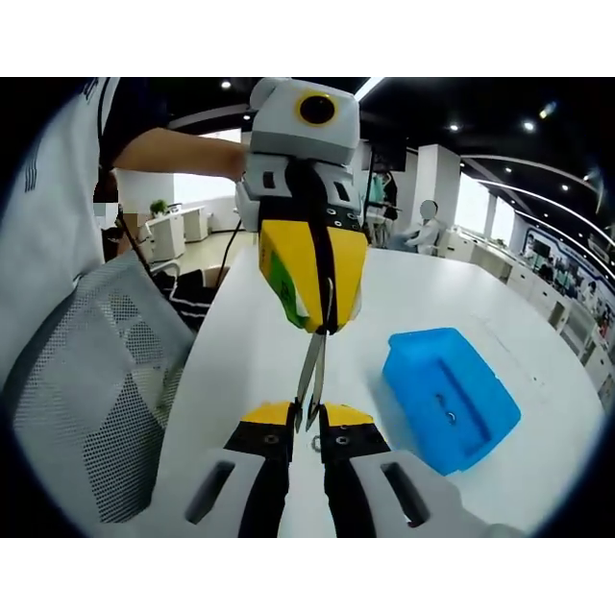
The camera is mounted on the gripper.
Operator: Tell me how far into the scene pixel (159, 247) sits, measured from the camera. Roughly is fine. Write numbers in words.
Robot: two hundred fifty-five centimetres
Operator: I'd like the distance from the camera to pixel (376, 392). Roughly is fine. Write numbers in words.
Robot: twenty-one centimetres
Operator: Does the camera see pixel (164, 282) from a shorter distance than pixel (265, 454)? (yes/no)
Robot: no
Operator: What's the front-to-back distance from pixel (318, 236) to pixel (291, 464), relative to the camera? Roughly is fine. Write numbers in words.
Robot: four centimetres
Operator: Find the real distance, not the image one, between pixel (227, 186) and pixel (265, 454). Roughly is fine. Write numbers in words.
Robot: four hundred sixty-six centimetres
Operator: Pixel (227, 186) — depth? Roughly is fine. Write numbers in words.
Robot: three hundred forty-four centimetres
